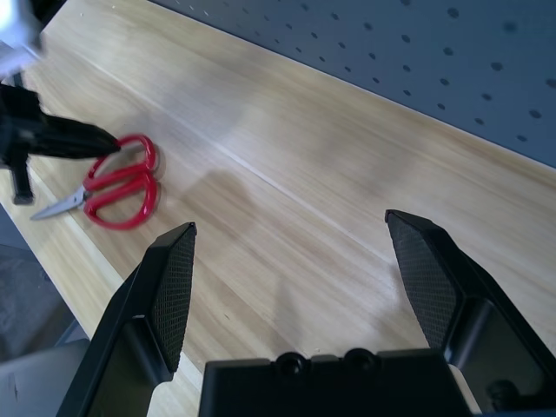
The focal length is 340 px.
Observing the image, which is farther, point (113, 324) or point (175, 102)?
point (175, 102)

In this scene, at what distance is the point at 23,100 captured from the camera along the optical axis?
0.248m

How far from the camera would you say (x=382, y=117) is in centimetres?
25.2

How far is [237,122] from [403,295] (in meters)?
0.190

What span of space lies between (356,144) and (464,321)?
18.7 centimetres

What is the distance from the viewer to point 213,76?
325 mm

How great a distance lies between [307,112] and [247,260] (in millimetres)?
127

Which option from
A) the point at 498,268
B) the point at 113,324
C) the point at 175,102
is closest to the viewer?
the point at 113,324

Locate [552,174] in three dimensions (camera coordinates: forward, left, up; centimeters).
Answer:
(20.3, -16.8, 2.0)

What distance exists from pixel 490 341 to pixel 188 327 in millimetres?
211

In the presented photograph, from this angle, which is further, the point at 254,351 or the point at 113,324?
the point at 254,351

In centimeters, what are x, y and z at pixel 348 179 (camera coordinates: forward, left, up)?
(24.5, -5.4, 2.1)

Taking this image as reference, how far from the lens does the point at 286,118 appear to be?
0.281m

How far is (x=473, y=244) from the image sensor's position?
205 mm

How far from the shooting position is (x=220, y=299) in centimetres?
24.6

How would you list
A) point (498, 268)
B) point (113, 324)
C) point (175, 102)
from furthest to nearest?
point (175, 102) > point (498, 268) > point (113, 324)

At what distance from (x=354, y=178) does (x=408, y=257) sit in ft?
0.456

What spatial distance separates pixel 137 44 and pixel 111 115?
9.1cm

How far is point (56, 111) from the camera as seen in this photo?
1.252 ft

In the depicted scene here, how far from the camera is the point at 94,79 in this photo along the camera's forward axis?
1.255ft

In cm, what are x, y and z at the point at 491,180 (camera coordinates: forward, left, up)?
(21.4, -13.7, 1.8)

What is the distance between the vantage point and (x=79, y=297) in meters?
0.287

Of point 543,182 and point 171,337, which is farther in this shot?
point 543,182
